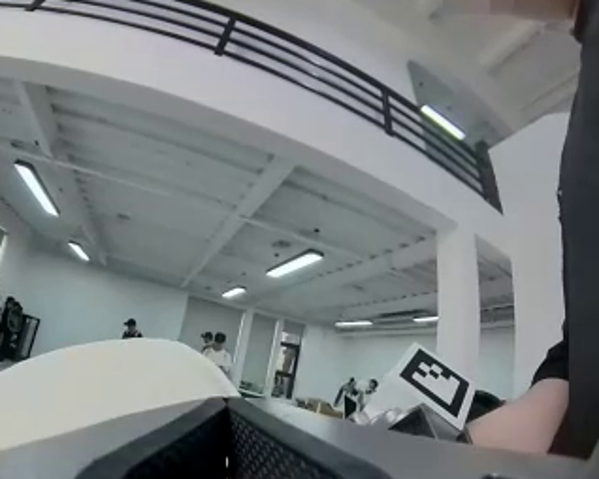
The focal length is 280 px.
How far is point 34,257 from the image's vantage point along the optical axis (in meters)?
3.374

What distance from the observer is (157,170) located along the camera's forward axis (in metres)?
2.457

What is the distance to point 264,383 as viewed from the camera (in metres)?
4.259

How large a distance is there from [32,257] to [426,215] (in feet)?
17.878

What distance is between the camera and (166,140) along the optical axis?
6.804 ft

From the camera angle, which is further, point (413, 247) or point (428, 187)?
point (413, 247)

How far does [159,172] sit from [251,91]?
1.390m

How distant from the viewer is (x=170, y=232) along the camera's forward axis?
3879 mm

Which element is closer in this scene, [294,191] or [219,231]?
[294,191]

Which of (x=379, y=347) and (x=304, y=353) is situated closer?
(x=304, y=353)

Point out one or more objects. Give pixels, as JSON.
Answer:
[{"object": "cushion", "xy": [63, 393]}]

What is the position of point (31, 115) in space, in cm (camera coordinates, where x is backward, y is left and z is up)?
(-142.0, 189.3, 98.9)

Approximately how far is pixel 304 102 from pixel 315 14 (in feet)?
6.231

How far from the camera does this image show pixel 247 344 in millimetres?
4331

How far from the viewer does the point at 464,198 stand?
8.188ft

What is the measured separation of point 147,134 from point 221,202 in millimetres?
1103

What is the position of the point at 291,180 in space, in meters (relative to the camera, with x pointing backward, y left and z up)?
(-2.467, 0.064, 0.512)

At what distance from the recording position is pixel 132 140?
6.751 ft
